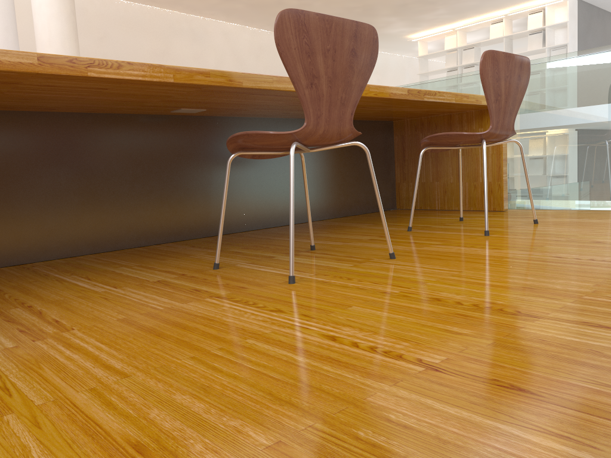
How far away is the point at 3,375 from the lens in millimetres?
814

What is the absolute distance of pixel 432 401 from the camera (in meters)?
0.64

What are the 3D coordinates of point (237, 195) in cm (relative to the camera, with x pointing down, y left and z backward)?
(-16, 33, -257)

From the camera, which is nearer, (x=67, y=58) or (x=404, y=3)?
(x=67, y=58)

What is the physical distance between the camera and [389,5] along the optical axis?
27.6 ft

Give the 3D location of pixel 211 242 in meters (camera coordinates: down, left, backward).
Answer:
(0.06, 0.40, -2.27)

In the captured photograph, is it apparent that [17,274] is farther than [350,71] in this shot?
Yes

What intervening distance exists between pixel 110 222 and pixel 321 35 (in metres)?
1.24

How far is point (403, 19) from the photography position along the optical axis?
913 cm

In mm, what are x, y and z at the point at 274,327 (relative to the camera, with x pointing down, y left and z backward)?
(183, 58, -981)

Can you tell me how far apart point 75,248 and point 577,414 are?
75.3 inches

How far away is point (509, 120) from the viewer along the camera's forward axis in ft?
7.00

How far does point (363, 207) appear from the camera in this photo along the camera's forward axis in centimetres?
318

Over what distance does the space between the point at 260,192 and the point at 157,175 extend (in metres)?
0.56

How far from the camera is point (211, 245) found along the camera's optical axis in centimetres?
218

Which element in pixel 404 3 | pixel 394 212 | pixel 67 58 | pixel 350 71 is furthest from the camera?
pixel 404 3

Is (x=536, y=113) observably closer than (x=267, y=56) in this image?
Yes

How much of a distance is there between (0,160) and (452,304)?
165cm

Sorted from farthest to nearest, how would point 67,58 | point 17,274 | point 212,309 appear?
point 17,274, point 67,58, point 212,309

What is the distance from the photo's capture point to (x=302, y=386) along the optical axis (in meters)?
0.71

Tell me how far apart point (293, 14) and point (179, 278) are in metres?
0.78

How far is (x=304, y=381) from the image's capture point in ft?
2.38

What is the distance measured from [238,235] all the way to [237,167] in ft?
1.10
